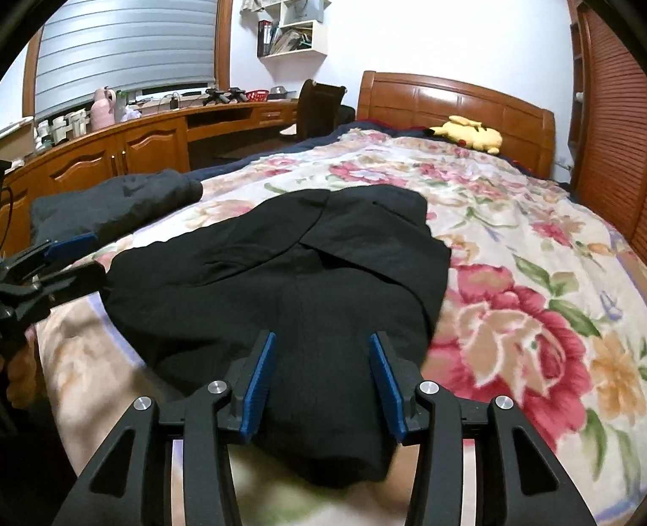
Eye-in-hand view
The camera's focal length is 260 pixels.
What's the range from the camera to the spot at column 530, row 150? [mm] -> 1181 mm
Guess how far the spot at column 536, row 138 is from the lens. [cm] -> 113.7 cm
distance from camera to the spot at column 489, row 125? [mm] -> 1255 mm
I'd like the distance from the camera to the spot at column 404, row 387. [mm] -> 76 mm
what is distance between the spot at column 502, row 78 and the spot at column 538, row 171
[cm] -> 64.8 cm
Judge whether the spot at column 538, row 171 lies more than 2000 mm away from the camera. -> No
